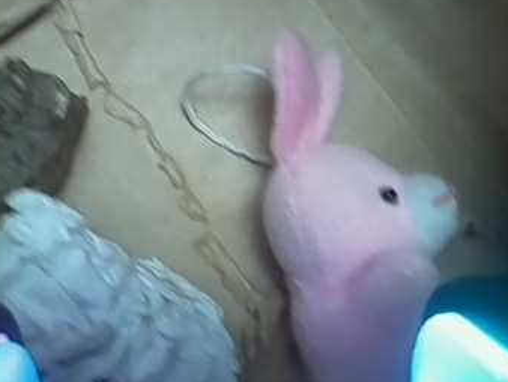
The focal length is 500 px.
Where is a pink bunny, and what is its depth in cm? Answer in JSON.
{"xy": [355, 229], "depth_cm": 10.0}
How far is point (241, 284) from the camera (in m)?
0.137
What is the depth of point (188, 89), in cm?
14.1
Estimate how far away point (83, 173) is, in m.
0.137
